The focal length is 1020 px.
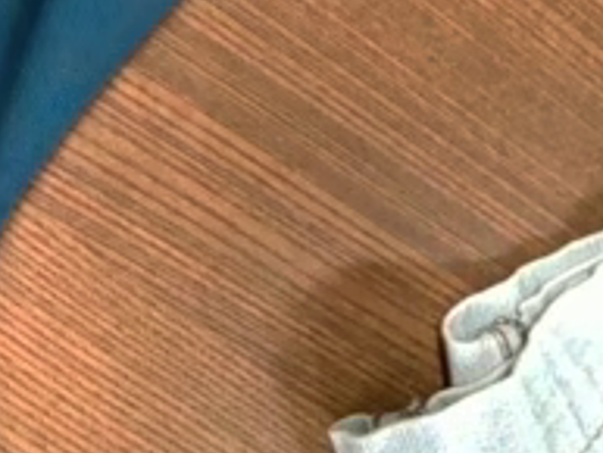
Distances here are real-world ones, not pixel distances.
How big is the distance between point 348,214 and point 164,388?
5.7 centimetres

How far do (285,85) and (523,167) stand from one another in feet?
0.210

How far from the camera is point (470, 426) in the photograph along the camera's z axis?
0.720ft

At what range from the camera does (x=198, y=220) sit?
0.220 meters

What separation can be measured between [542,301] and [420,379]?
34 millimetres

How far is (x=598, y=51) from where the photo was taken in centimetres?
25.4

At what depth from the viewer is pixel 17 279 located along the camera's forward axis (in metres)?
0.207

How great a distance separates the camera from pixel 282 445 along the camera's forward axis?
0.766ft

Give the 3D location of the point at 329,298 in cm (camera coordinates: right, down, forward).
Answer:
(0.6, 1.6, 23.4)

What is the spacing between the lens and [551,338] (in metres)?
0.239

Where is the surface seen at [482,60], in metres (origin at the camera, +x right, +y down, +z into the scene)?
(0.042, -0.040, 0.242)

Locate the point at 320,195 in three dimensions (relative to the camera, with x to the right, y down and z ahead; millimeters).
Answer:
(4, -7, 230)

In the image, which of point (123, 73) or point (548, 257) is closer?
point (123, 73)

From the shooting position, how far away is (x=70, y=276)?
0.692 feet

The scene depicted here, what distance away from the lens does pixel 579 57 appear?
0.828 ft

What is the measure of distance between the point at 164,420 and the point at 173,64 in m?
0.077

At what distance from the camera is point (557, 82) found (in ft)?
0.822

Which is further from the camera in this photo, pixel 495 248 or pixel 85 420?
pixel 495 248

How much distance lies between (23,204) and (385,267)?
3.31 inches

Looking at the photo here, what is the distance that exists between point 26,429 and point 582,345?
12.6 centimetres
